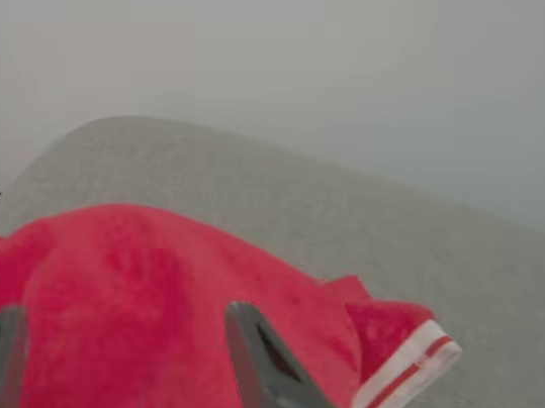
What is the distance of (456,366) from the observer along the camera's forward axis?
0.30m

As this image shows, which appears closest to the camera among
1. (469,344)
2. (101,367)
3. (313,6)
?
(101,367)

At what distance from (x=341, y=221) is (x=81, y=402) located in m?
0.26

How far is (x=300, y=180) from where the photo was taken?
40.4cm

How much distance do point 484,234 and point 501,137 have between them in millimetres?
155

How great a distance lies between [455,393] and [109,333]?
0.20 m

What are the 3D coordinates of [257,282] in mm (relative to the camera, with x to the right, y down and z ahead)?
(-6, 31, 203)

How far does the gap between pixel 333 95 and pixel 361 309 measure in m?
0.31

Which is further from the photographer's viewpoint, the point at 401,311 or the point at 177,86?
the point at 177,86

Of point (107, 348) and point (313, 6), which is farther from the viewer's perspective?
point (313, 6)

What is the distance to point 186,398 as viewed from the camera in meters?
0.15

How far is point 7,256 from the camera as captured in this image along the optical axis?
18.6 centimetres

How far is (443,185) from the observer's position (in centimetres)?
55.9

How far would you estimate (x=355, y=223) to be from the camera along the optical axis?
375 mm

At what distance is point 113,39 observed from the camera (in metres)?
0.51

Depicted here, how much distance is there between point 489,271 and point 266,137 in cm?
25.7

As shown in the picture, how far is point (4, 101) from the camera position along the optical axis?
0.58 metres

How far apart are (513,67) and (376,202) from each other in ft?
0.60

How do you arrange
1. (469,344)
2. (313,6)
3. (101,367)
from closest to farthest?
(101,367) < (469,344) < (313,6)

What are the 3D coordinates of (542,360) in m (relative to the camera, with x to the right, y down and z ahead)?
(0.147, 0.088, 0.320)

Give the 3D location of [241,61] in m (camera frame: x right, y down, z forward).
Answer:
(-0.032, -0.139, 0.505)

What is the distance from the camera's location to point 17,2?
49.8 centimetres

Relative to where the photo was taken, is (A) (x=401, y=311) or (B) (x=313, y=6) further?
(B) (x=313, y=6)
